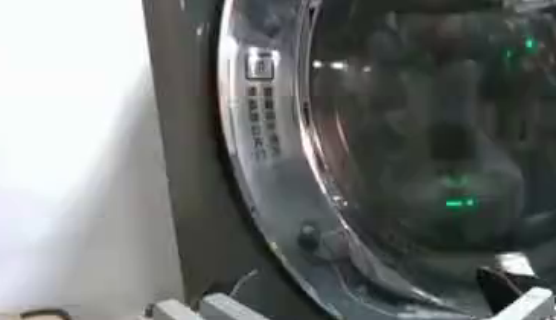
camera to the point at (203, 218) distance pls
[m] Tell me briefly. It's about 0.49 meters away.
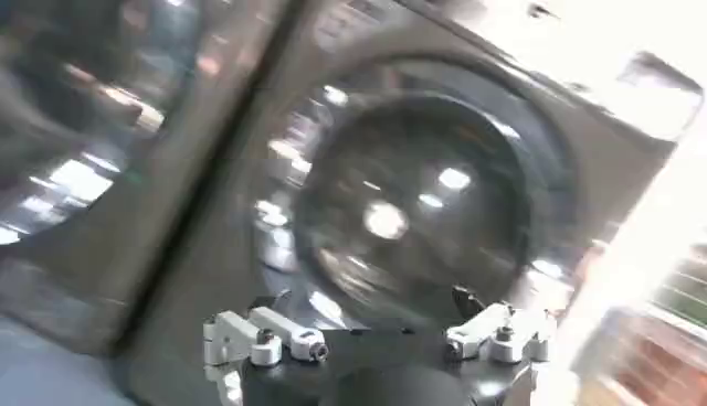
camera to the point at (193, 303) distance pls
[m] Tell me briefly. It's about 0.73 meters away.
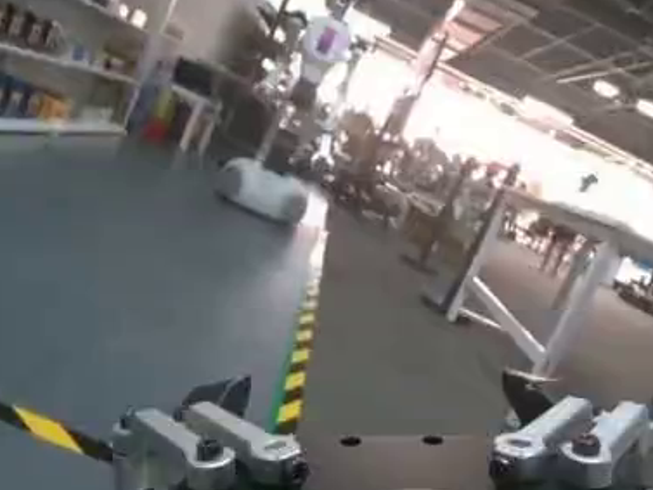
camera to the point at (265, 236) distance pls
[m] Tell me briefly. It's about 3.36 meters away.
